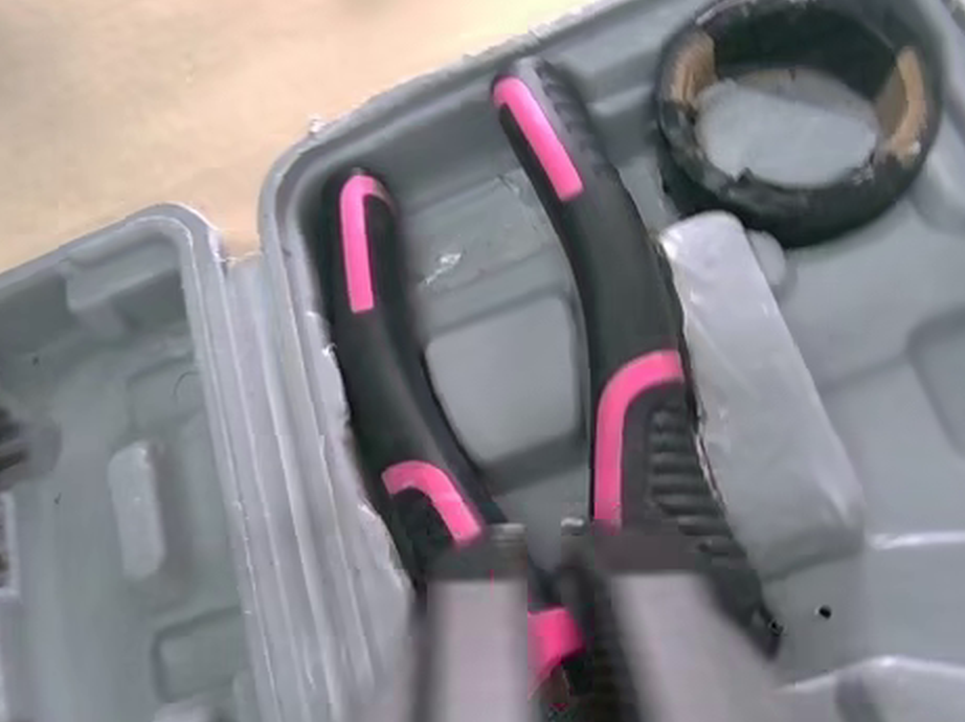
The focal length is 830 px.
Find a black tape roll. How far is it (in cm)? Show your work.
Location: (779, 24)
Opposite edges: (661, 69), (926, 154)
Apparent span = sqrt((926 - 661)^2 + (154 - 69)^2) = 278 px
Actual span: about 4.5 cm
Distance from the camera = focal length * actual span / apparent span = 830 * 4.5 / 278 = 13.4 cm
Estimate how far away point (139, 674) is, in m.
0.149
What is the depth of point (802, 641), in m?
0.120
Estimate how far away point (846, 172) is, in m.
0.136
